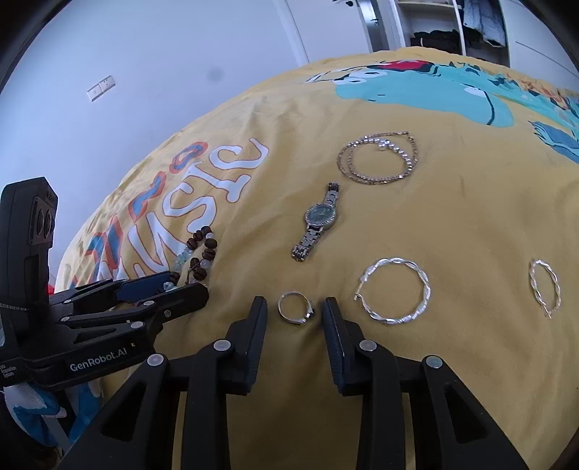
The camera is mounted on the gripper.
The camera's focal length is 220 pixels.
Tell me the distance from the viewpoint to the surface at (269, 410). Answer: I'd estimate 8.6 centimeters.
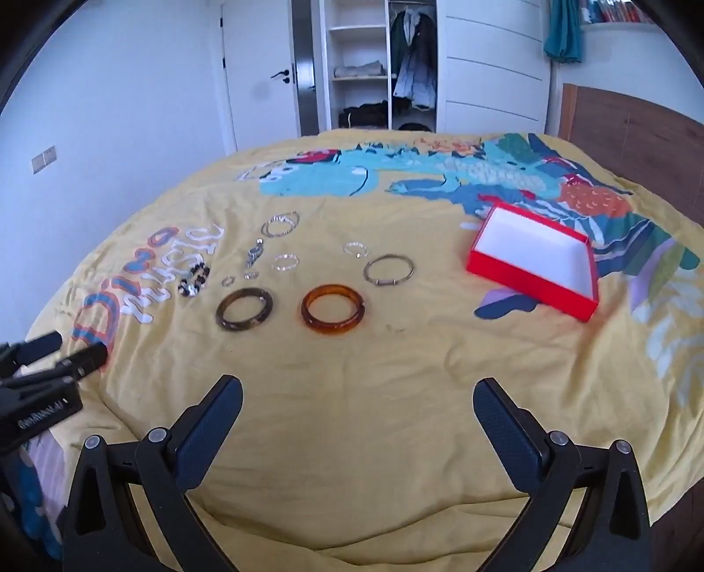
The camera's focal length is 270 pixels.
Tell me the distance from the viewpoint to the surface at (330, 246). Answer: I'd estimate 44.9 centimeters.
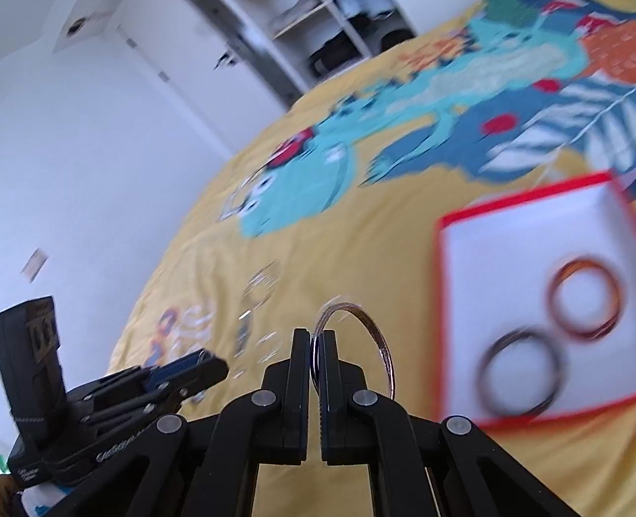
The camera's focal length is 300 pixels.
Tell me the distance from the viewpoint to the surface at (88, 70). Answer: I'd estimate 139.8 centimeters.
